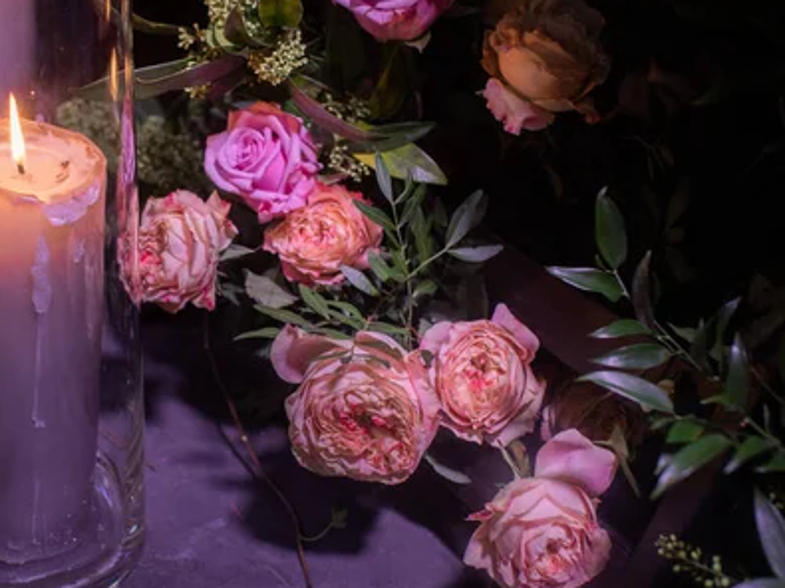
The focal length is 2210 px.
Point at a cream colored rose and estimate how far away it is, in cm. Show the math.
Position in the image: (356, 406)
Opposite edges: (277, 338), (420, 459)
Apparent size = √((420 − 277)² + (459 − 338)²) = 187 px
Actual size ≈ 8.3 cm
Distance from the camera = focal length × actual size ÷ apparent size = 2210 × 8.3 ÷ 187 = 98.1 cm
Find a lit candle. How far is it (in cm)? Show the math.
Position in the image: (24, 332)
Opposite edges: (12, 98), (20, 559)
Apparent size = √((20 − 12)² + (559 − 98)²) = 461 px
Actual size ≈ 19.9 cm
Distance from the camera = focal length × actual size ÷ apparent size = 2210 × 19.9 ÷ 461 = 95.4 cm
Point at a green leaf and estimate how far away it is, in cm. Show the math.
Position in the image: (632, 390)
Opposite edges: (587, 374), (672, 406)
Apparent size = √((672 − 587)² + (406 − 374)²) = 91 px
Actual size ≈ 3.7 cm
Distance from the camera = focal length × actual size ÷ apparent size = 2210 × 3.7 ÷ 91 = 89.9 cm
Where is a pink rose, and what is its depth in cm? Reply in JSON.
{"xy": [547, 523], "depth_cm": 94.2}
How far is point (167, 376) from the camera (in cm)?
114.9
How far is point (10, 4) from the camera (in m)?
1.00
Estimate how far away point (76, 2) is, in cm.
97.0
